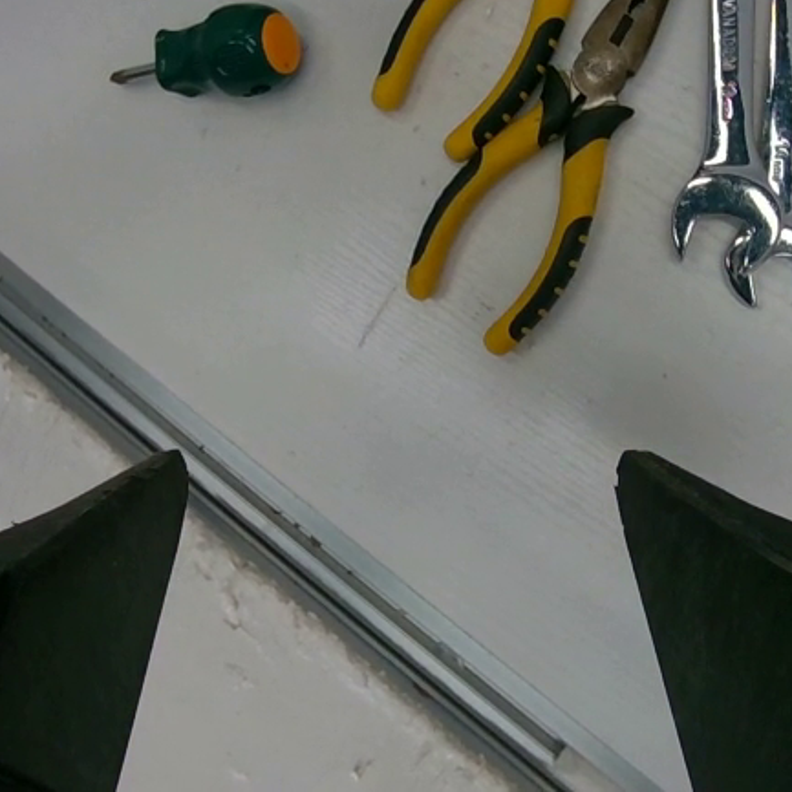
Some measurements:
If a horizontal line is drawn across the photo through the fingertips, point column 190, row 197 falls above it.
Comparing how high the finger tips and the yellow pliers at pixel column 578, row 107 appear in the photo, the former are lower.
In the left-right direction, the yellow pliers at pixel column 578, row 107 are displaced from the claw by 62 mm right.
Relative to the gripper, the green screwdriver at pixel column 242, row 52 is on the left.
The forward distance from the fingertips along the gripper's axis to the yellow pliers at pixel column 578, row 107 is 146 mm.
